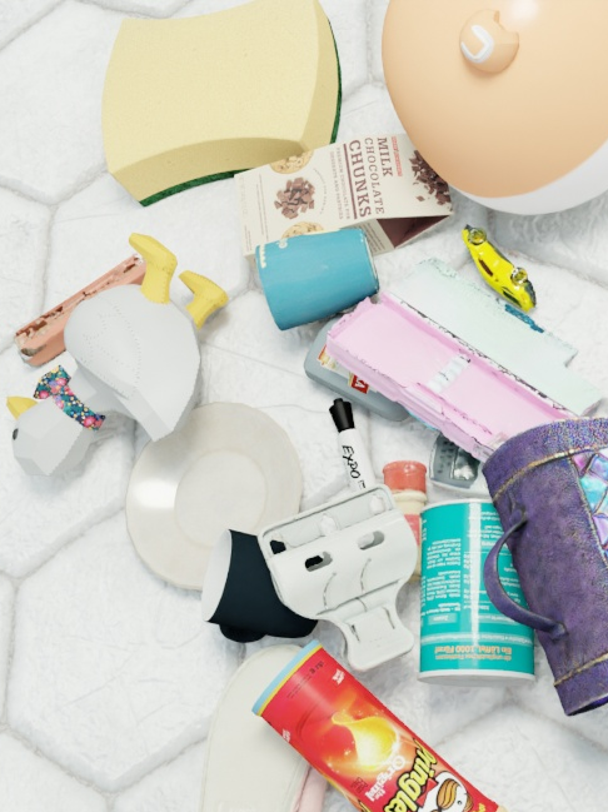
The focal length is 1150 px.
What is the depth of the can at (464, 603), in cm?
97.6
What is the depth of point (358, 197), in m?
1.113
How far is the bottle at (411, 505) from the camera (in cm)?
104.6
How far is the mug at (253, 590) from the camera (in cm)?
104.4
